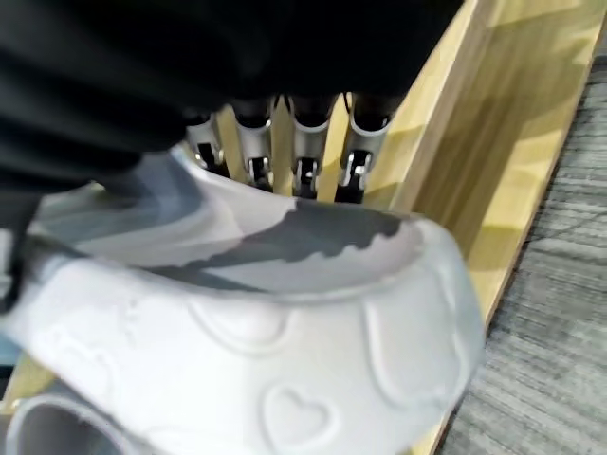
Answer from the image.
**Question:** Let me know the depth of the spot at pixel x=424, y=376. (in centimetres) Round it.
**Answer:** I'd say 8 cm.

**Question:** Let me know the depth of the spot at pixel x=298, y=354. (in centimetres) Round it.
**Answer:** I'd say 7 cm.

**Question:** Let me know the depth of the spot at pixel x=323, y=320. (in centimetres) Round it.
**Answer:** I'd say 7 cm.

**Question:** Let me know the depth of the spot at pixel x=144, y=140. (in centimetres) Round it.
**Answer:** I'd say 7 cm.

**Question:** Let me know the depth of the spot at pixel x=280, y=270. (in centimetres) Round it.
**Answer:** I'd say 10 cm.

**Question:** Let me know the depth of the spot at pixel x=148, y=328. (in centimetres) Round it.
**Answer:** I'd say 7 cm.

